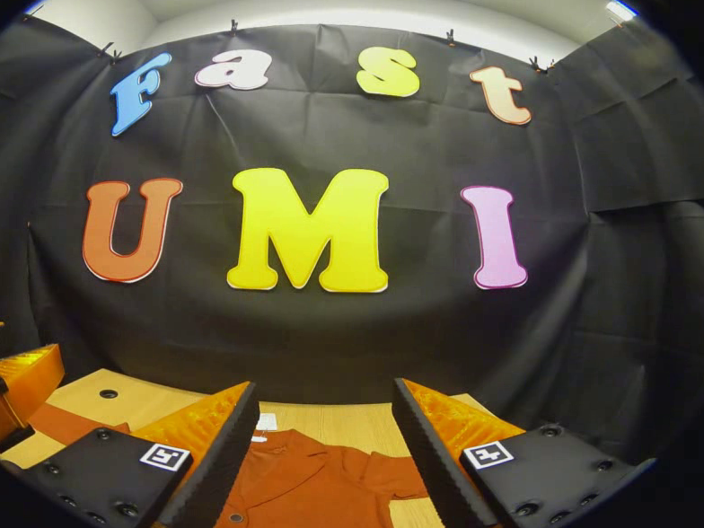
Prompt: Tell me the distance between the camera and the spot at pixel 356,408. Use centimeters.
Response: 67.7 cm

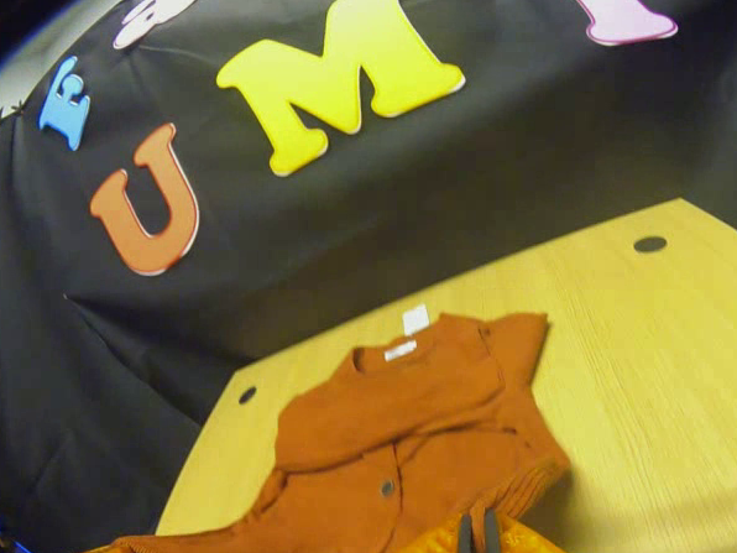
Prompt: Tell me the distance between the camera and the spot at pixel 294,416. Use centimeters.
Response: 57.1 cm

